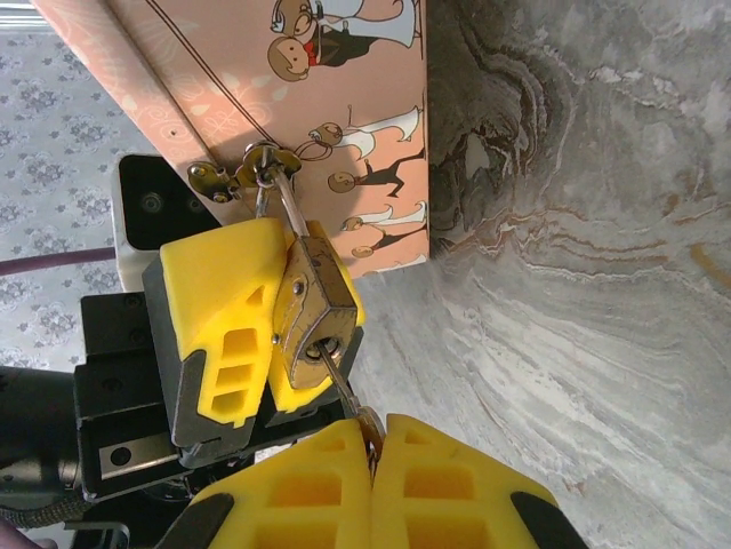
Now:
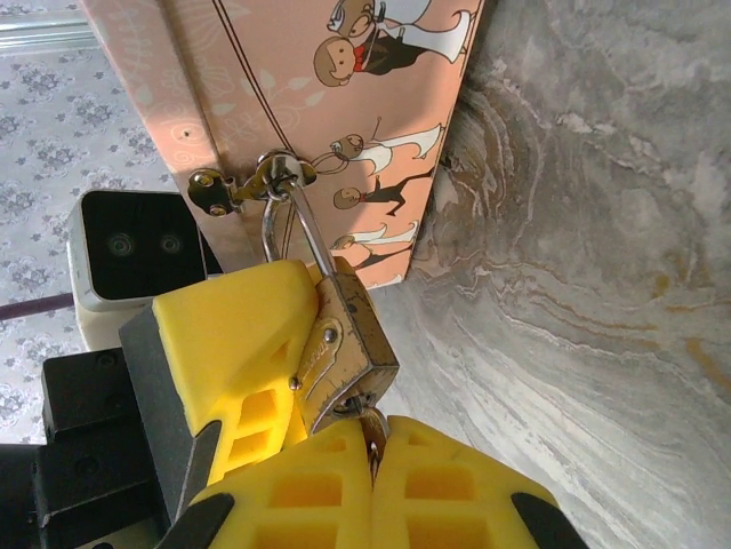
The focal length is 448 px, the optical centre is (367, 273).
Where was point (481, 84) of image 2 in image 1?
[522, 53]
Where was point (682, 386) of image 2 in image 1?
[684, 289]
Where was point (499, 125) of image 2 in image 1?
[536, 87]
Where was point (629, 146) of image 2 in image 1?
[653, 87]
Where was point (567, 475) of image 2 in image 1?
[573, 403]
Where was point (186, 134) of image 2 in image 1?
moved
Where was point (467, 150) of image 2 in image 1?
[503, 115]
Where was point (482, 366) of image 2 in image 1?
[498, 319]
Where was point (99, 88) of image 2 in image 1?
hidden
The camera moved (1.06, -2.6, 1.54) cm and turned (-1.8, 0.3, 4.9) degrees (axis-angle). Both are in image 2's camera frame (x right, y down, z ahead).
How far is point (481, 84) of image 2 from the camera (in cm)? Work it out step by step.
Same point in image 1: (522, 53)
Lens distortion: small
With the camera's turn undone = (522, 53) rotated by (1.8, -0.3, -4.9) degrees = (502, 23)
Disparity in y = 23 - 84 = -61 px
Pixels from centre = 23 - 273 = -250 px
Depth = (focal length × move down - pixels from centre × move ahead) / disparity = (448 × (-2.6) - (-250) × 1.54) / (-61) = (-1164.8 - (-385)) / (-61) = -779.8 / (-61) = 12.8 cm
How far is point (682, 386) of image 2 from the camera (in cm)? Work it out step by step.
Same point in image 1: (684, 289)
Lens distortion: small
With the camera's turn undone = (684, 289) rotated by (1.8, -0.3, -4.9) degrees = (680, 248)
Disparity in y = 248 - 386 = -138 px
Pixels from centre = 248 - 273 = -25 px
Depth = (focal length × move down - pixels from centre × move ahead) / disparity = (448 × (-2.6) - (-25) × 1.54) / (-138) = (-1164.8 - (-38.5)) / (-138) = -1126.3 / (-138) = 8.2 cm
